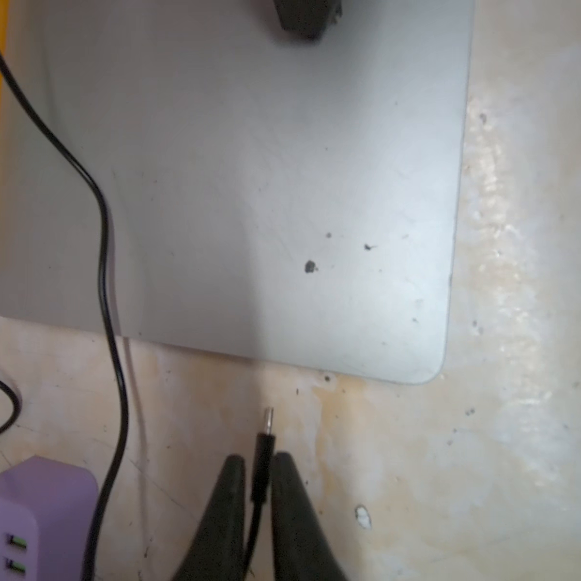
Question: How should the TCP move vertically in its camera image, up or down, to point straight at the grey laptop seen at x=238, y=176?
1: up
2: down
Answer: 1

Question: Report the depth value at the grey laptop seen at x=238, y=176.
1: 2.7 in
2: 15.9 in
3: 8.8 in
4: 4.9 in
Answer: 4

